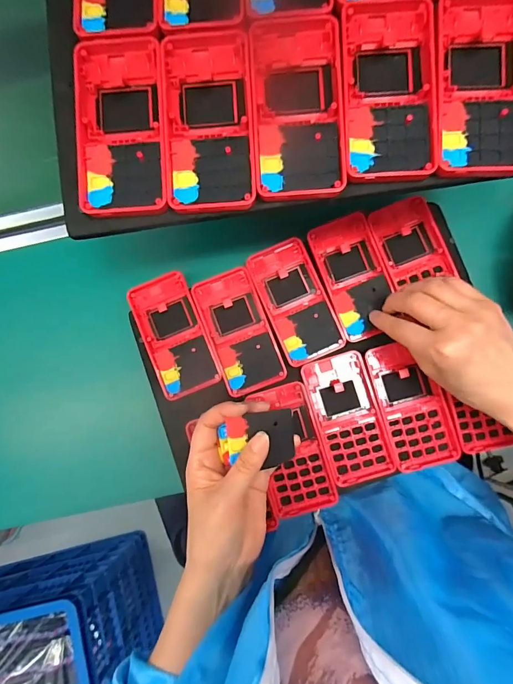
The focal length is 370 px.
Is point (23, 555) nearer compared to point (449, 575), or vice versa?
point (449, 575)

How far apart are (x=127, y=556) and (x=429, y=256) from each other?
3.458 feet

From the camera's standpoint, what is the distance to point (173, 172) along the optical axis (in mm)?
264

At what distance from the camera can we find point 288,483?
0.37 m

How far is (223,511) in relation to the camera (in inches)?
10.95

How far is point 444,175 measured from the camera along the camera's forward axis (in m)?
0.26

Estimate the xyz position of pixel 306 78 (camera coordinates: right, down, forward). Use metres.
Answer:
(0.036, -0.191, 0.270)

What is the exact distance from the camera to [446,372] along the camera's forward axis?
296 millimetres

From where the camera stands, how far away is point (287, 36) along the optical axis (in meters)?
0.27

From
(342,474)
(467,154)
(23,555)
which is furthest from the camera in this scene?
(23,555)

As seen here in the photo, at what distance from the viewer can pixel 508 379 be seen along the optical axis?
0.29 metres

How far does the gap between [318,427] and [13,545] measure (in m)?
1.19

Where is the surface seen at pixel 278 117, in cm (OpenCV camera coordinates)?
(1.6, -16.0, 26.5)

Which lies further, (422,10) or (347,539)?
(347,539)

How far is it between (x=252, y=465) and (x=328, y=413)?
4.54 inches

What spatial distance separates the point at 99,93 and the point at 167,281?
167mm

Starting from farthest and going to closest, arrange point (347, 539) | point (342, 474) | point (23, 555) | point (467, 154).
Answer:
point (23, 555) > point (342, 474) > point (347, 539) > point (467, 154)

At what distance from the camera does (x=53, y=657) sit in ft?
2.67

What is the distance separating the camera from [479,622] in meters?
0.23

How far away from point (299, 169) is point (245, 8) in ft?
0.40

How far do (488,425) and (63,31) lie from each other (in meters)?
0.51

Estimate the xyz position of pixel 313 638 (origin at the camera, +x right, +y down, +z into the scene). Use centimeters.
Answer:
(3.8, 19.9, 24.9)
